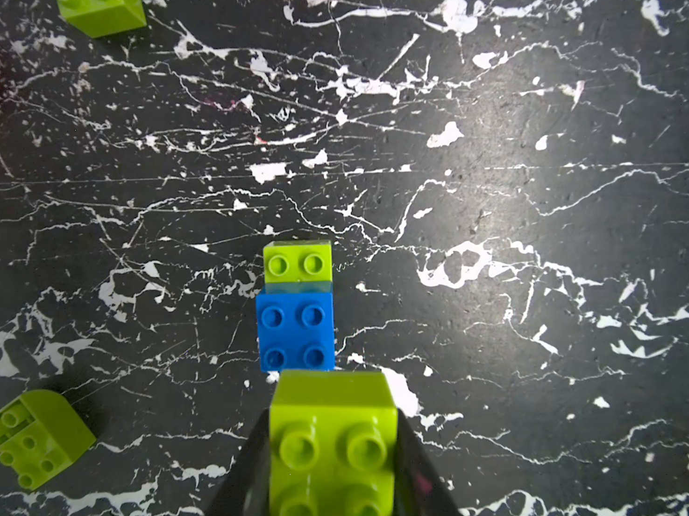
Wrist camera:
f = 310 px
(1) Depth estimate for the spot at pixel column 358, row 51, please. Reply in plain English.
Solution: The spot at pixel column 358, row 51 is at a depth of 167 millimeters.
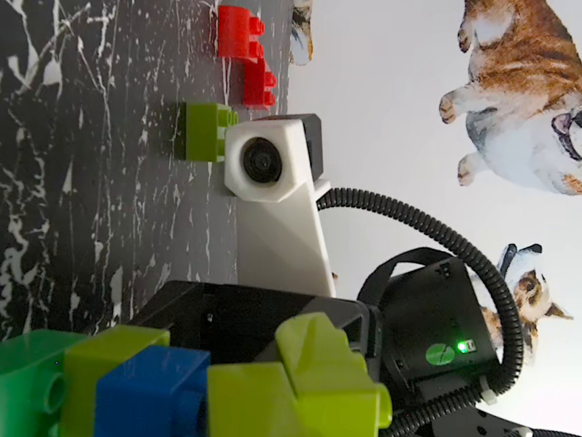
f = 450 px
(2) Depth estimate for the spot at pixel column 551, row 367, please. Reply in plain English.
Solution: The spot at pixel column 551, row 367 is at a depth of 728 millimeters.
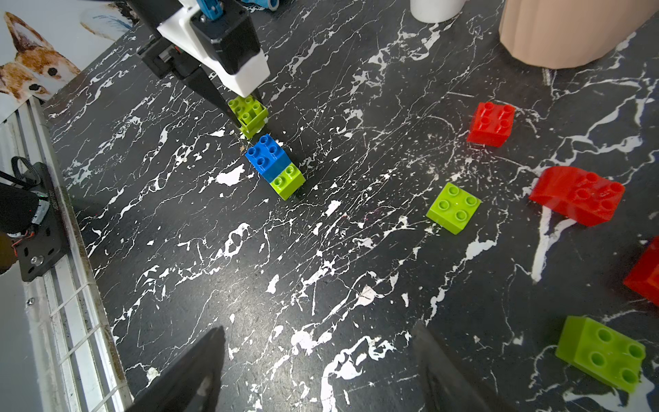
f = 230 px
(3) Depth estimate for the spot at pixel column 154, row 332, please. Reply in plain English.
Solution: The spot at pixel column 154, row 332 is at a depth of 258 millimeters.
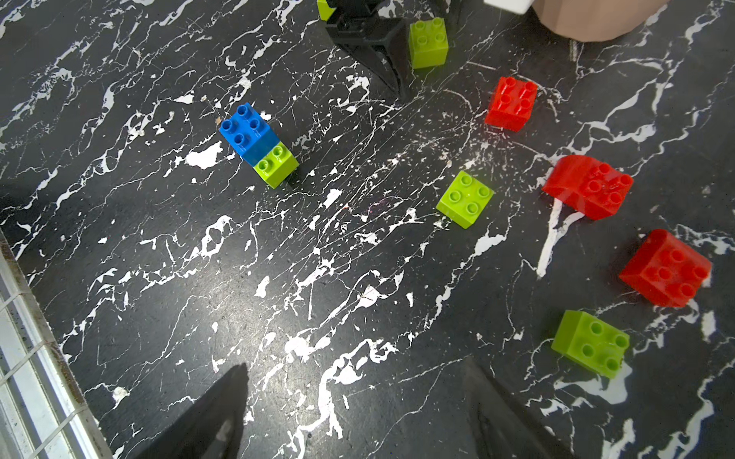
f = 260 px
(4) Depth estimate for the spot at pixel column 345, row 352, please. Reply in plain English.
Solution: The spot at pixel column 345, row 352 is at a depth of 216 millimeters.
